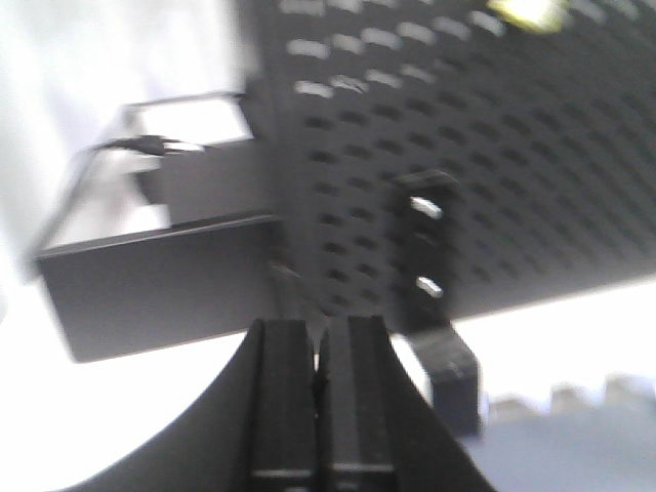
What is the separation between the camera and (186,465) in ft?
0.210

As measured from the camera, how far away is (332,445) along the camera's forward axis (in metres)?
0.073

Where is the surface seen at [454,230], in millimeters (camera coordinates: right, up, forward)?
(73, -3, 262)

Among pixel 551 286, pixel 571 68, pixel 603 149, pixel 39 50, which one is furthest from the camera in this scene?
pixel 39 50

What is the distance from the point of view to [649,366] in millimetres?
263

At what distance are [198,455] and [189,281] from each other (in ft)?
0.725

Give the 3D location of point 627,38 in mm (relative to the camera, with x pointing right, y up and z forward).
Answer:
(146, 86, 235)

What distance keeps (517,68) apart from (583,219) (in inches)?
3.78

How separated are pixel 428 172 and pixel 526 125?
0.052 meters

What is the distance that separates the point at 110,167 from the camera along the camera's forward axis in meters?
0.438

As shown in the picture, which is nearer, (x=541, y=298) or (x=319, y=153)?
(x=319, y=153)

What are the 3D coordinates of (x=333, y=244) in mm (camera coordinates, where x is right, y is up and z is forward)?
(10, -11, 252)

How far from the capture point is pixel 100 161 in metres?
0.420

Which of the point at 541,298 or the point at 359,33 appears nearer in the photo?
the point at 359,33

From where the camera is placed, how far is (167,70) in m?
0.882

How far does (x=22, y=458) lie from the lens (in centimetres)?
24.1

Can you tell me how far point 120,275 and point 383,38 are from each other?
179 mm

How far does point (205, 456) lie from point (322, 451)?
1.8cm

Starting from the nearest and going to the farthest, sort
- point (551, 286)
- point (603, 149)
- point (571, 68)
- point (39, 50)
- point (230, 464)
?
1. point (230, 464)
2. point (571, 68)
3. point (603, 149)
4. point (551, 286)
5. point (39, 50)

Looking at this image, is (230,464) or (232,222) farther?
(232,222)

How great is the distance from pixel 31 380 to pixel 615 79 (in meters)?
0.339

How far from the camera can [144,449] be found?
67mm

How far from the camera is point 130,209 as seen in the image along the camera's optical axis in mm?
443
